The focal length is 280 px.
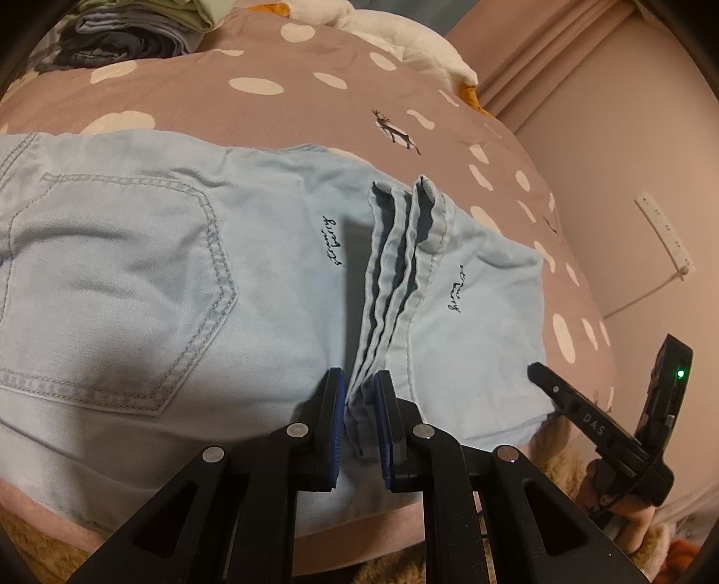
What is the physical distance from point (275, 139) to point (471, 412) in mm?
239

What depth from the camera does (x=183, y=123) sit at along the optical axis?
146 millimetres

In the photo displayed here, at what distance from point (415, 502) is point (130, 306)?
0.472 feet

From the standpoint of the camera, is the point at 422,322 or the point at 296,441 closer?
the point at 296,441

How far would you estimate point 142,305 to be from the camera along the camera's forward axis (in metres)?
0.075

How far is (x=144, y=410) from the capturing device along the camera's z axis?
6.9 cm

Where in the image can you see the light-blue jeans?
(157,279)

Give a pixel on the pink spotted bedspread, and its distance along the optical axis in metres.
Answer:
(315, 112), 0.249 metres

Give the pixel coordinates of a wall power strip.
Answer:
[665, 234]

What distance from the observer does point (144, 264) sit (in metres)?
0.078

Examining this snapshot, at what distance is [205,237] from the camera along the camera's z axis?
0.324ft

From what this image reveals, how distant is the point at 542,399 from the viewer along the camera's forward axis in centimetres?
17.8

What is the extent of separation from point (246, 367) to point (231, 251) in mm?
49

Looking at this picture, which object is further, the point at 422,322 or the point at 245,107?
the point at 245,107

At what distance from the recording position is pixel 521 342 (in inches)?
8.27

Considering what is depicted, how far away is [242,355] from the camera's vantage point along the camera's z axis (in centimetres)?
9.7

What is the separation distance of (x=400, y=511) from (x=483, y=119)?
0.903 metres

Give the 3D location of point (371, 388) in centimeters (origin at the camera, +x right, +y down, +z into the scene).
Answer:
(0.6, 3.4, 11.5)

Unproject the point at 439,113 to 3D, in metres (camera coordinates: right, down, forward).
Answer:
(0.185, -0.443, 0.498)

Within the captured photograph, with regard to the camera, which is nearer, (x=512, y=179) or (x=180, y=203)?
(x=180, y=203)
